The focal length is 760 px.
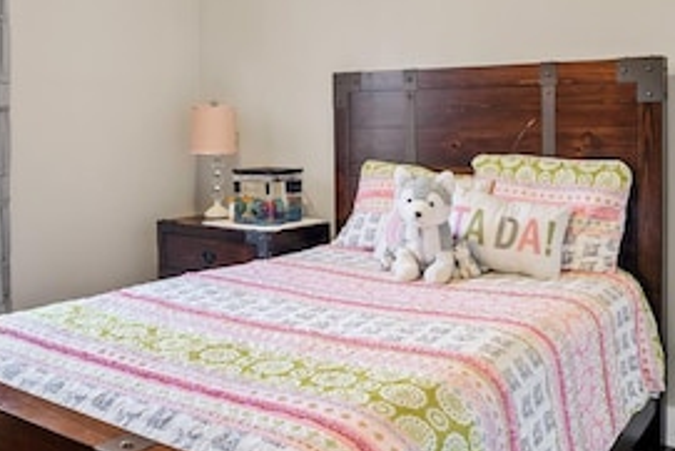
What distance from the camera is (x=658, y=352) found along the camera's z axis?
106 inches

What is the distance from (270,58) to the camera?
153 inches

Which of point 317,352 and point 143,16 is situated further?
point 143,16

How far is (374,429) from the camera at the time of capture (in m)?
1.38

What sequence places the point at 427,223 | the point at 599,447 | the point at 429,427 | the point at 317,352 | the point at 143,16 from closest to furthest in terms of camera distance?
1. the point at 429,427
2. the point at 317,352
3. the point at 599,447
4. the point at 427,223
5. the point at 143,16

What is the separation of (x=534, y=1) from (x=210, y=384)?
213 centimetres

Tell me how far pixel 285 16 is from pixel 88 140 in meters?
1.13

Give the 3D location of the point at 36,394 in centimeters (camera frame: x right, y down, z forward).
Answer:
(-62, 34, 167)

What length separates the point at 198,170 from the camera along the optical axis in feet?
13.8

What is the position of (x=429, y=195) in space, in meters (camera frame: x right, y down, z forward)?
(0.31, -0.11, 2.58)

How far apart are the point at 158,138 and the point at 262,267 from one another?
1483 millimetres

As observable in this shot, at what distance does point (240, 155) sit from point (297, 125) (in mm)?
422

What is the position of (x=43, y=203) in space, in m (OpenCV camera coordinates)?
(-1.30, -0.11, 3.45)

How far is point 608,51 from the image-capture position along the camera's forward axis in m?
2.84

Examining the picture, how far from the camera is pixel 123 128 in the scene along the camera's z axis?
377 cm

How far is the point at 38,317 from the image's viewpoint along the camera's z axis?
211 cm

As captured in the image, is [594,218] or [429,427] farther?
[594,218]

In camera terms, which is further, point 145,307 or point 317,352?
point 145,307

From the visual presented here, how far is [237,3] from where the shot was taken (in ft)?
13.0

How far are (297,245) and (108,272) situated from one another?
980 mm

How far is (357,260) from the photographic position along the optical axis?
9.51 ft

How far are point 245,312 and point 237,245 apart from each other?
1339mm

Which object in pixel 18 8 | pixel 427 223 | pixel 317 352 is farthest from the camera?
pixel 18 8
